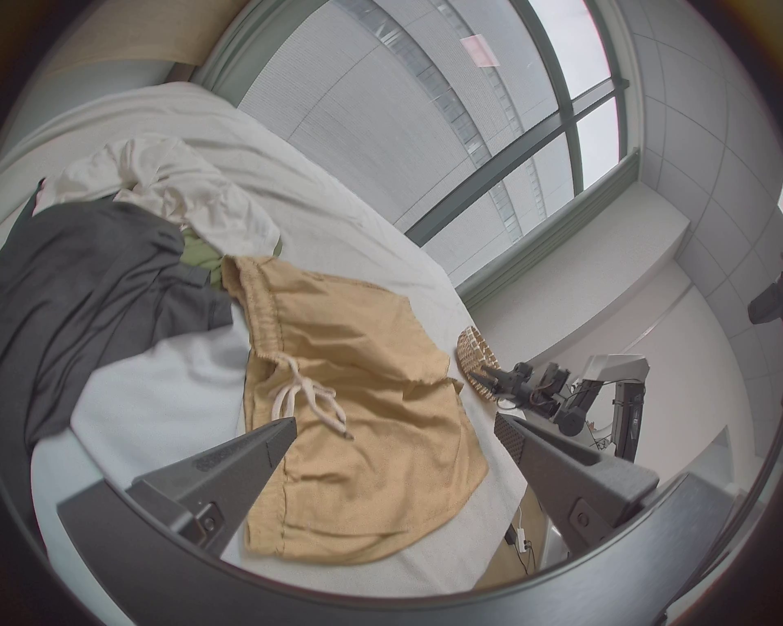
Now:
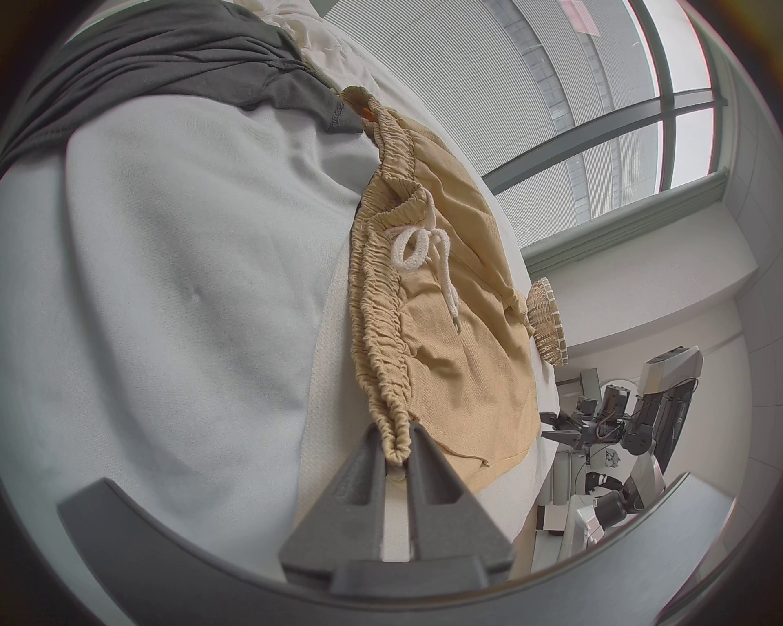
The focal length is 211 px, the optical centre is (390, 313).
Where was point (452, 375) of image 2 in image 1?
[341, 480]
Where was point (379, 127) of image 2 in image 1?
[247, 308]
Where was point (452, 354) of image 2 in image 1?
[338, 465]
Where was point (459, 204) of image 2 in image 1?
[328, 343]
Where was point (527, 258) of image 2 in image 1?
[467, 293]
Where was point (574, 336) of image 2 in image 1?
[529, 351]
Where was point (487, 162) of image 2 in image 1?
[409, 217]
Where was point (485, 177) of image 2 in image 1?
[412, 229]
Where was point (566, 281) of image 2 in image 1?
[508, 303]
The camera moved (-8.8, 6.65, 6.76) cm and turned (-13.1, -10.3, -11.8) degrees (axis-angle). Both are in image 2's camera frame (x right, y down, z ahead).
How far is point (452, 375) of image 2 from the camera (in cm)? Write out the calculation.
Match in image 1: (341, 480)
Lens distortion: too large to triangulate
Estimated depth ≈ 14.7 cm
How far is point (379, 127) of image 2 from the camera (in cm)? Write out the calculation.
Match in image 1: (247, 308)
Lens distortion: too large to triangulate
Estimated depth ≈ 12.9 cm
